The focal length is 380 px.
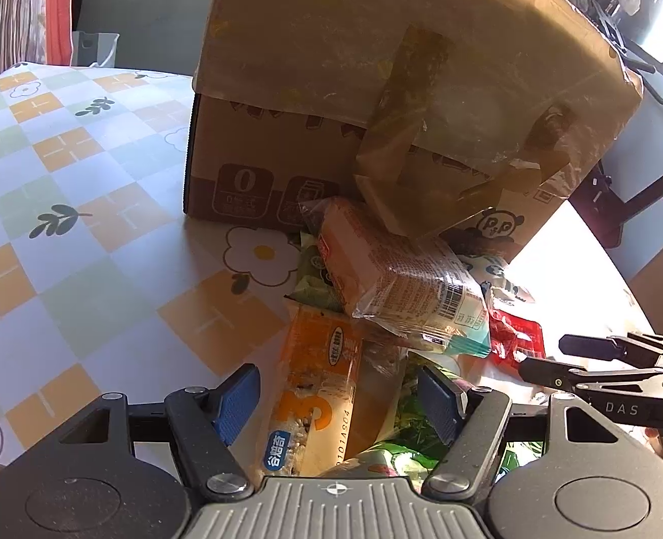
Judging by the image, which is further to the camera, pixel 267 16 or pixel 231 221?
pixel 231 221

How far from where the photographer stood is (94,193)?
0.239 m

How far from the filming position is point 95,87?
13.06 inches

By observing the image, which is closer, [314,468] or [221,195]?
[314,468]

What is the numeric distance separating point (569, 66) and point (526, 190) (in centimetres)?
10.6

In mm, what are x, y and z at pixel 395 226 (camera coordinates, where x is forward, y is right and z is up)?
(218, 37, 25)

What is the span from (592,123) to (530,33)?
0.095 metres

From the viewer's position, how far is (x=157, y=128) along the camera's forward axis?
312mm

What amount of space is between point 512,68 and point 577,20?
5.8cm

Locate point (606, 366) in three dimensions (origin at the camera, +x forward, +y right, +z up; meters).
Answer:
(0.300, 0.277, -0.095)

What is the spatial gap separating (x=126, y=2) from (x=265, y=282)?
4.400ft

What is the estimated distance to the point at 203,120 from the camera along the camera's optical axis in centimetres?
19.7

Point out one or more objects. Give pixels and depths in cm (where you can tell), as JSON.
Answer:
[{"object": "box", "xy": [396, 91], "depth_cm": 19.3}, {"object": "wrapped cake", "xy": [406, 279], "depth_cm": 18.5}, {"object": "tablecloth", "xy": [67, 243], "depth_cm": 20.5}, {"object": "orange pack", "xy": [317, 395], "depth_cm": 17.0}, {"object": "green bag", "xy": [396, 451]}]

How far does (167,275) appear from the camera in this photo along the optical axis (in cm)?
21.8

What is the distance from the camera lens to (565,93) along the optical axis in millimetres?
193

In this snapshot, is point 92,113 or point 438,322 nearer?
point 438,322

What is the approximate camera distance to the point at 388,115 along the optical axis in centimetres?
20.3

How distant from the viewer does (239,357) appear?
0.660ft
